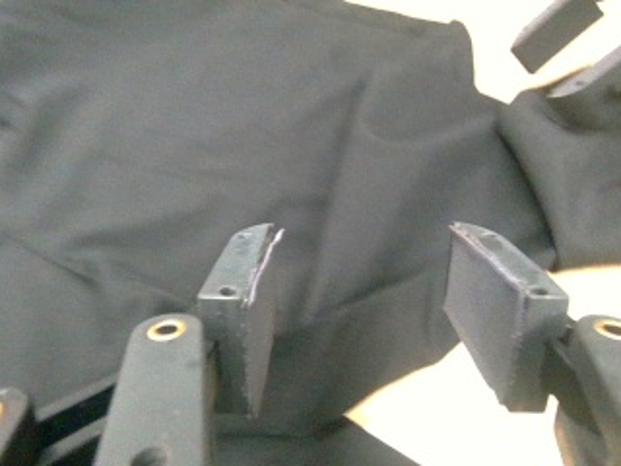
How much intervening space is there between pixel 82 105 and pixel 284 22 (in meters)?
0.14

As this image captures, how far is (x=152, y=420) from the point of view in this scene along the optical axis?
0.168 ft

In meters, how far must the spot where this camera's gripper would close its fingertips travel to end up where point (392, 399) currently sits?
0.06

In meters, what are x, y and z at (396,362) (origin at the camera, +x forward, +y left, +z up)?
(0.149, -0.031, -0.046)

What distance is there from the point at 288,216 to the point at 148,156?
8.5 cm

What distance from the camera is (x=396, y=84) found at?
0.25 meters

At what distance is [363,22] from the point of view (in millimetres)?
293

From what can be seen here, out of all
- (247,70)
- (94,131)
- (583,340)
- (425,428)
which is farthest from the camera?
(247,70)

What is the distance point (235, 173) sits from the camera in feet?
0.68

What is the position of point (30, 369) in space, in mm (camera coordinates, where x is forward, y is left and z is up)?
(152, 101, -49)

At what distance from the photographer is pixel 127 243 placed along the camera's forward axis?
18.4 cm

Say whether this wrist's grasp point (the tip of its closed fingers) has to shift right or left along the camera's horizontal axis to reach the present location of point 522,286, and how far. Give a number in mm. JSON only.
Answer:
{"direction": "right", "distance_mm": 25}

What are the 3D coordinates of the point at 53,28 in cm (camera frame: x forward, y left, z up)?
(27.3, 16.6, 13.2)

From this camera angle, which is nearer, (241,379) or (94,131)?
(241,379)

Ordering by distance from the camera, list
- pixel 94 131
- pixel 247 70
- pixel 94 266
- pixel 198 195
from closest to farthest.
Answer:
pixel 94 266 < pixel 198 195 < pixel 94 131 < pixel 247 70

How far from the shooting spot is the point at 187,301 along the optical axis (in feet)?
0.55

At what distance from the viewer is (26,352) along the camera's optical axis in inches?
6.16

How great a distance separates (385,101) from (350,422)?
170mm

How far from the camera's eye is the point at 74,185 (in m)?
0.21

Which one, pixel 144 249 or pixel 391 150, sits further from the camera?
pixel 391 150

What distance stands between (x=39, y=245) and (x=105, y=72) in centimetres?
13.3

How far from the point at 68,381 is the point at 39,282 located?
48 millimetres

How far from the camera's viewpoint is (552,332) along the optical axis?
71mm

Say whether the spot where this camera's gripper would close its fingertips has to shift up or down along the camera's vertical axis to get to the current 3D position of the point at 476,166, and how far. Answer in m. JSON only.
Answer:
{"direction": "up", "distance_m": 0.040}

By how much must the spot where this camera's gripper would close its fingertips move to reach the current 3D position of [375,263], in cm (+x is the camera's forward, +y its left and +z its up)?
(6.0, -1.5, -0.5)

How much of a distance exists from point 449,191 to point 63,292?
17.1 centimetres
